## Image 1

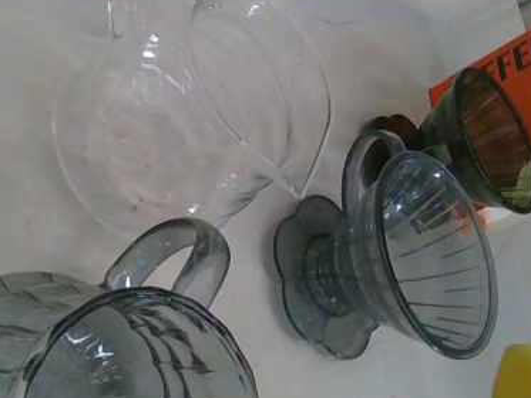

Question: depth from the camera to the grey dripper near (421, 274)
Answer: The camera is 33.8 cm from the grey dripper near (421, 274).

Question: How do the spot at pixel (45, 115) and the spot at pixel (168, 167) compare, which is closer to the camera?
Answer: The spot at pixel (45, 115), it seems.

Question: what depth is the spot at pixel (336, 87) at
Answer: I'd say 42.6 cm.

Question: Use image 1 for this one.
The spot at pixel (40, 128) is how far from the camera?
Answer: It's 24.5 cm away.

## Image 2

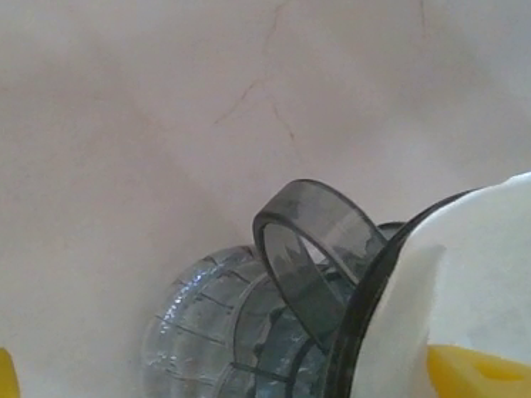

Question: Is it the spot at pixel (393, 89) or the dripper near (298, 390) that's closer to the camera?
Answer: The dripper near (298, 390).

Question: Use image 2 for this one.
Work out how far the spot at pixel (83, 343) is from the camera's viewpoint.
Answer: Its depth is about 24.5 cm.

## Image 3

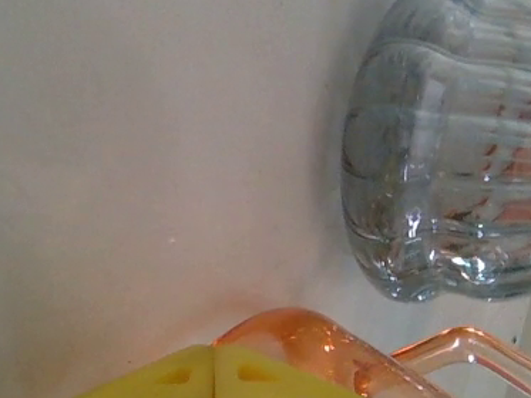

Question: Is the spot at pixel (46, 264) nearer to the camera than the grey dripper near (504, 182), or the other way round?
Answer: I'd say the spot at pixel (46, 264).

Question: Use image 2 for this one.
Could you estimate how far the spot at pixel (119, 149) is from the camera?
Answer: It's 26.8 cm away.

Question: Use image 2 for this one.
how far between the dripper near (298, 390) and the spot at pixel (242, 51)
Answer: Best guess: 19.3 cm.

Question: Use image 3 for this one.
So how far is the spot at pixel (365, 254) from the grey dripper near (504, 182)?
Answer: The distance is about 4.3 cm.

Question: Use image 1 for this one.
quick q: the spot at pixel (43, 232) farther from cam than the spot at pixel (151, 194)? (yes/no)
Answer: no

